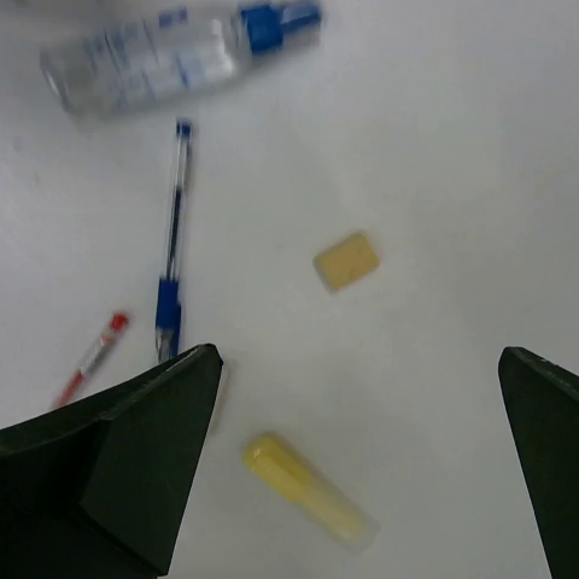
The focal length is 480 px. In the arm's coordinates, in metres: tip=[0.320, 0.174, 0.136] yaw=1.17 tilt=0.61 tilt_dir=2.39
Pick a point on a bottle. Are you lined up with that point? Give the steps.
Bottle: at (169, 54)
Spot straight below the gripper: (304, 256)
Offset right in the picture ≈ -0.060 m
Offset up in the picture ≈ 0.104 m
Picture right, in the arm's axes = (cos(yaw), sin(yaw)) = (cos(1.17), sin(1.17)) = (0.390, 0.921)
Picture up, in the arm's axes = (-sin(yaw), cos(yaw)) = (-0.921, 0.390)
Move = offset right × picture right + offset up × picture up = -0.060 × (0.390, 0.921) + 0.104 × (-0.921, 0.390) = (-0.119, -0.015) m
Target = tip + move = (0.320, 0.174) + (-0.119, -0.015) = (0.201, 0.159) m
Distance to move = √((-0.119)² + (-0.015)²) = 0.120 m
Lined up (within 0.02 m)? 0.120 ≥ 0.02, so no
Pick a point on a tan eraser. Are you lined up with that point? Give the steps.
Tan eraser: at (346, 261)
Spot straight below the gripper: (304, 256)
Offset right in the picture ≈ 0.024 m
Offset up in the picture ≈ -0.002 m
Picture right, in the arm's axes = (cos(yaw), sin(yaw)) = (cos(1.17), sin(1.17)) = (0.390, 0.921)
Picture up, in the arm's axes = (-sin(yaw), cos(yaw)) = (-0.921, 0.390)
Move = offset right × picture right + offset up × picture up = 0.024 × (0.390, 0.921) + (-0.002) × (-0.921, 0.390) = (0.011, 0.021) m
Target = tip + move = (0.320, 0.174) + (0.011, 0.021) = (0.331, 0.195) m
Distance to move = √(0.011² + 0.021²) = 0.024 m
Lined up (within 0.02 m)? 0.024 ≥ 0.02, so no
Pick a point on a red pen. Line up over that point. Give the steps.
Red pen: at (91, 357)
Spot straight below the gripper: (304, 256)
Offset right in the picture ≈ -0.124 m
Offset up in the picture ≈ -0.050 m
Picture right, in the arm's axes = (cos(yaw), sin(yaw)) = (cos(1.17), sin(1.17)) = (0.390, 0.921)
Picture up, in the arm's axes = (-sin(yaw), cos(yaw)) = (-0.921, 0.390)
Move = offset right × picture right + offset up × picture up = -0.124 × (0.390, 0.921) + (-0.050) × (-0.921, 0.390) = (-0.002, -0.134) m
Target = tip + move = (0.320, 0.174) + (-0.002, -0.134) = (0.318, 0.040) m
Distance to move = √((-0.002)² + (-0.134)²) = 0.134 m
Lined up to begin with (within 0.02 m)? 0.134 ≥ 0.02, so no
